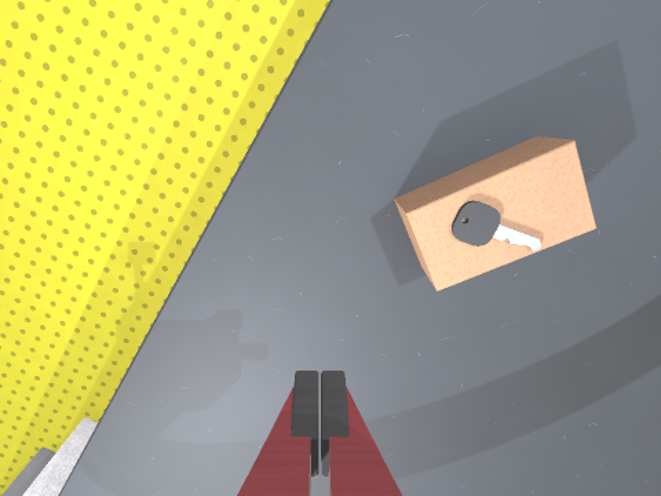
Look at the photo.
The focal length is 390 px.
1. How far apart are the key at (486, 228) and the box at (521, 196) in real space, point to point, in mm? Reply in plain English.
The vector from the key at (486, 228) to the box at (521, 196) has a length of 27 millimeters.
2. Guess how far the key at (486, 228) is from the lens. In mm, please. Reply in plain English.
Measured from the camera, the key at (486, 228) is 239 millimeters away.
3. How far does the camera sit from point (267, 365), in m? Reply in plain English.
The estimated depth of point (267, 365) from the camera is 0.324 meters.
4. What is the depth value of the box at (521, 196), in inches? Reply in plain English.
The box at (521, 196) is at a depth of 9.3 inches.
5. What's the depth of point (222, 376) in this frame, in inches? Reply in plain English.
The camera sees point (222, 376) at a depth of 12.9 inches.
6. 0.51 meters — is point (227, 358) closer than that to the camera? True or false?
True
